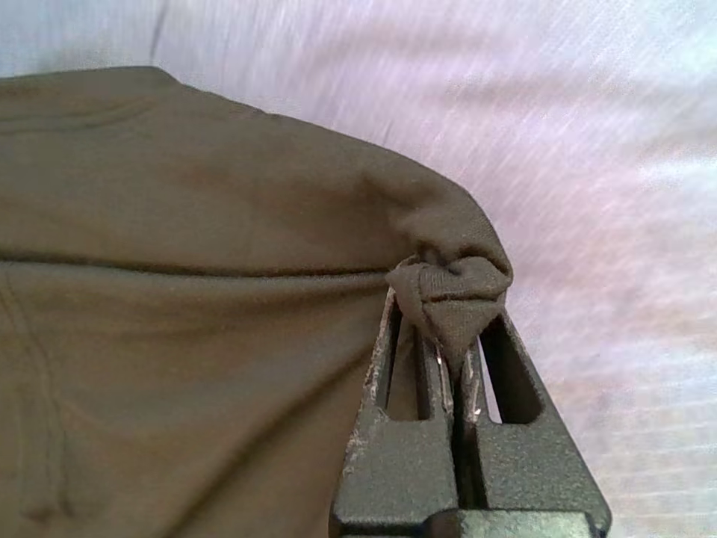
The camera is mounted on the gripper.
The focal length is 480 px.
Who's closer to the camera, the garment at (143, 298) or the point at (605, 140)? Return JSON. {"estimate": "point at (605, 140)"}
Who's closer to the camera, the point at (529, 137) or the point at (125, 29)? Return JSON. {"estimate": "point at (529, 137)"}
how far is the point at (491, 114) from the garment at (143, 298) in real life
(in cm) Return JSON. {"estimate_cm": 14.2}
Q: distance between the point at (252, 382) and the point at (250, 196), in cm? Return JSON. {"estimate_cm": 6.5}
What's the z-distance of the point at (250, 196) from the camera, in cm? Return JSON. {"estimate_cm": 17.4}
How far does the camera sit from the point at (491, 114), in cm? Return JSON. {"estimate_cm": 17.0}
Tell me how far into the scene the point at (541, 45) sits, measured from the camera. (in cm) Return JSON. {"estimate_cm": 16.1}
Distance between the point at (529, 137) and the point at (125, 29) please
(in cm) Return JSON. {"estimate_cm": 16.9}
